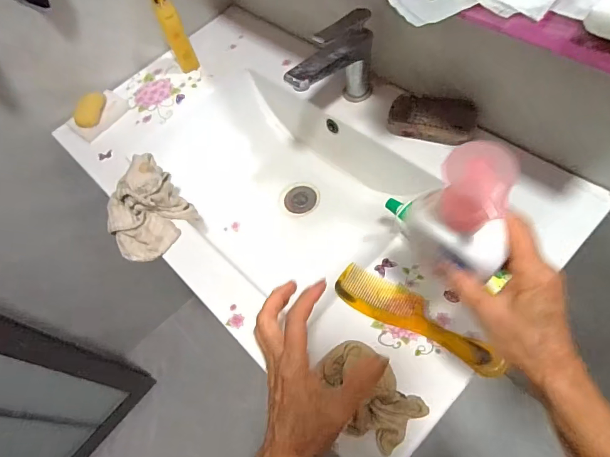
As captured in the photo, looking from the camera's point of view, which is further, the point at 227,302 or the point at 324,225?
the point at 324,225

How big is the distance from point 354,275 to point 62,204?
2.730ft

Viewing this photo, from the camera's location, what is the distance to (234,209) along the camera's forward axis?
756 millimetres

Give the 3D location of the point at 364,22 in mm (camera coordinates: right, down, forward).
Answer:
(87, -302, 591)

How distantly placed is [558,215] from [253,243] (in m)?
0.463

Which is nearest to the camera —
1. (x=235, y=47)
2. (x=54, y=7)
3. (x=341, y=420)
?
(x=341, y=420)

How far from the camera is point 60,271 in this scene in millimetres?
1053

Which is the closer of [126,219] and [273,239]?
[126,219]

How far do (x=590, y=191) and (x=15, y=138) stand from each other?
1.011 meters

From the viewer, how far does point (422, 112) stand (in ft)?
1.922

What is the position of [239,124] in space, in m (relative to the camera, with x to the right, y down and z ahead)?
(-0.129, -0.202, 0.780)

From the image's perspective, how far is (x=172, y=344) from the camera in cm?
133.4

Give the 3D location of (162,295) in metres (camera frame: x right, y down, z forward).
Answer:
(-0.481, 0.225, 1.320)

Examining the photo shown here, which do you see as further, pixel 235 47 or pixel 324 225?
pixel 235 47

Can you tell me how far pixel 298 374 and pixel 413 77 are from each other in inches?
19.46

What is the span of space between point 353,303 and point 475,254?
223mm

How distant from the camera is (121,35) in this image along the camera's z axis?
2.544 feet

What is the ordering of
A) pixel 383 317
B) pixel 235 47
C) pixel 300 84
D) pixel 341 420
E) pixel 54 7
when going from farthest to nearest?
pixel 235 47
pixel 54 7
pixel 300 84
pixel 383 317
pixel 341 420

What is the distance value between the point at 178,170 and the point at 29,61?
0.989ft

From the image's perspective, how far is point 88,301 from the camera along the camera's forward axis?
1.145 meters

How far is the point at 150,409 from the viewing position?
128.0 centimetres

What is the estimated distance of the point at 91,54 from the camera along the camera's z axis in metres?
0.750

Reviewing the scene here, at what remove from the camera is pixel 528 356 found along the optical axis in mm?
277
